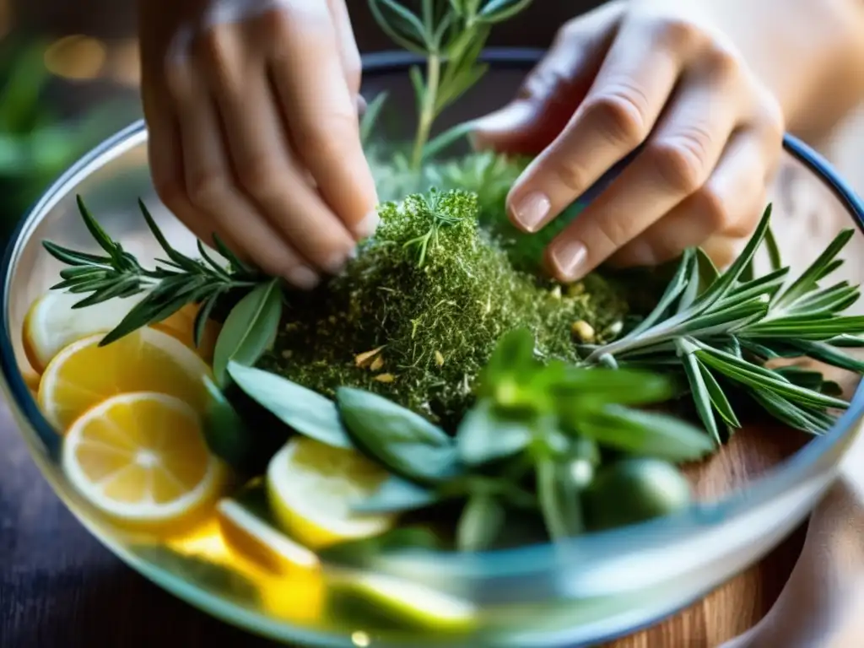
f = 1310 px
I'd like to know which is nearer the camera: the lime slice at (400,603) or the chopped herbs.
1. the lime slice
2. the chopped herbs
1
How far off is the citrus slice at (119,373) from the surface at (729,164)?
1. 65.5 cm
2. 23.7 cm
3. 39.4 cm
2
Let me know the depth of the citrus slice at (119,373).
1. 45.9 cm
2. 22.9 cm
1
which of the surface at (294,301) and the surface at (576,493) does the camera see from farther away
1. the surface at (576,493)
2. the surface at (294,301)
2
